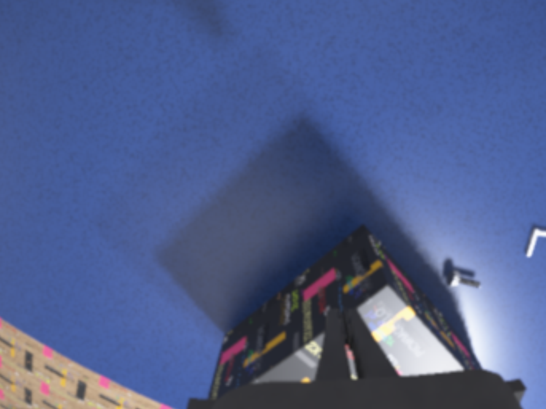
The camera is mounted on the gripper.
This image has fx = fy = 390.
Quick one: depth of the bolt at (462, 280)?
[A] 295 millimetres [B] 442 millimetres [C] 197 millimetres
A
Please compare the spot at pixel (214, 341) and the spot at pixel (74, 102) and say which is nearer to the camera.
[A] the spot at pixel (214, 341) [B] the spot at pixel (74, 102)
B
How far away from the viewer does the spot at pixel (210, 61) sit?
[A] 375 millimetres [B] 136 millimetres [C] 267 millimetres [D] 191 millimetres
C
Can you tell if the spot at pixel (196, 179) is more than 200 millimetres away from the camera?
[A] Yes [B] No
A
Less than 100 millimetres from the camera: is that where the spot at pixel (193, 40) is?
[A] Yes [B] No
B
What's the depth of the spot at pixel (347, 85) in this frame?
[A] 84 millimetres [B] 149 millimetres [C] 266 millimetres [D] 472 millimetres
C
Any idea how far the spot at pixel (196, 179) is from the bolt at (462, 280)?
[A] 406 millimetres [B] 233 millimetres
B
How far does the spot at pixel (534, 42) lie from the point of view of this shot?
[A] 507 millimetres [B] 1072 millimetres [C] 2269 millimetres [D] 239 millimetres
D
